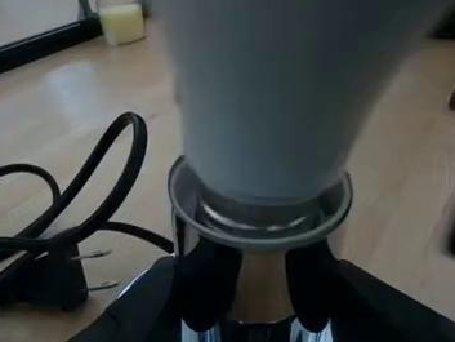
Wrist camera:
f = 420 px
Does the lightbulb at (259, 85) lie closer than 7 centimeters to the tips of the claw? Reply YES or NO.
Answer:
YES
